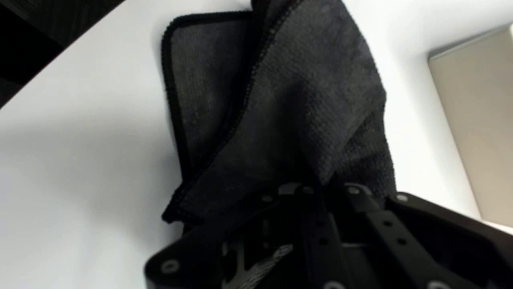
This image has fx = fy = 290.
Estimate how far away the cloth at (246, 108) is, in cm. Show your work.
Real size ≈ 11.7 cm
Endpoints: (172, 120), (383, 88)
Apparent size = √((383 - 172)² + (120 - 88)²) = 213 px
Distance from the camera = focal length · real size / apparent size = 290 · 11.7 / 213 = 15.9 cm
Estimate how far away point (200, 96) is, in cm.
17.2
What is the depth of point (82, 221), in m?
0.174
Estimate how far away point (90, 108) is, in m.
0.176
